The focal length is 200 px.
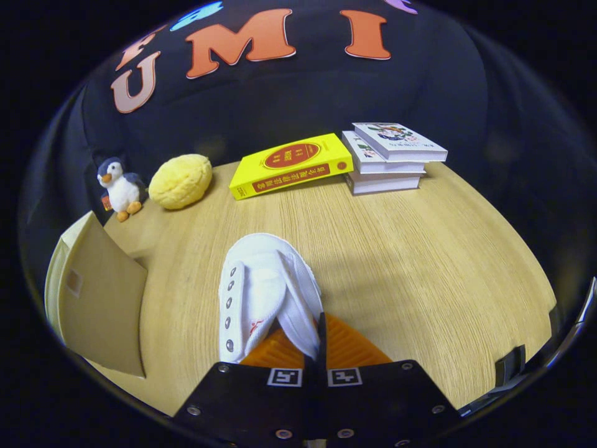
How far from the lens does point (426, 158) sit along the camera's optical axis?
1.063 ft

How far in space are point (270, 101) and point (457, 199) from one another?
58.2 centimetres

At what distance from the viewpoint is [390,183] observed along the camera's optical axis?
0.365 m

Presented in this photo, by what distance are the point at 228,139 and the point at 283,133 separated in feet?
0.613

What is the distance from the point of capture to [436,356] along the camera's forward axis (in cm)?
14.3

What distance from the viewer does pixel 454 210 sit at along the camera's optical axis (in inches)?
11.96

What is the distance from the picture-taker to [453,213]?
0.982 ft

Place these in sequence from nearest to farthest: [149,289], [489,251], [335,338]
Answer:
1. [335,338]
2. [489,251]
3. [149,289]

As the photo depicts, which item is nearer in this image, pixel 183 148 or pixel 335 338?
pixel 335 338

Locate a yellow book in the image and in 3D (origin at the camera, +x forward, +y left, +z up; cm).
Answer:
(290, 164), at (39.0, 1.8, 13.5)

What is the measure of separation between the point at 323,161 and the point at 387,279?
0.261 m

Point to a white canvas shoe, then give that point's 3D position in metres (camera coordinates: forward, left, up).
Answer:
(258, 292), at (0.127, 0.027, -0.052)

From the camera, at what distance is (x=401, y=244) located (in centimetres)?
27.4

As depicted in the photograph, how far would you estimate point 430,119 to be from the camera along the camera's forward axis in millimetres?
512

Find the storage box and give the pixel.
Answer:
[97, 298]

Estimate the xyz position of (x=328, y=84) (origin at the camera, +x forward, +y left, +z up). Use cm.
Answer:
(46.8, -7.5, 47.7)

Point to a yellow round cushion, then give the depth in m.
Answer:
[181, 180], 0.389 m

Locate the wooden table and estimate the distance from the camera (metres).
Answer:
[439, 261], 0.239 metres

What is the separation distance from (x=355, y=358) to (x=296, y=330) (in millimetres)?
40

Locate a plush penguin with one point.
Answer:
[119, 186]

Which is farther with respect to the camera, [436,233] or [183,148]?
[183,148]

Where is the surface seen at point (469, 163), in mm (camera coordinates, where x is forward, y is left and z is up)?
(601, -713, 307)

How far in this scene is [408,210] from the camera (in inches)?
12.68
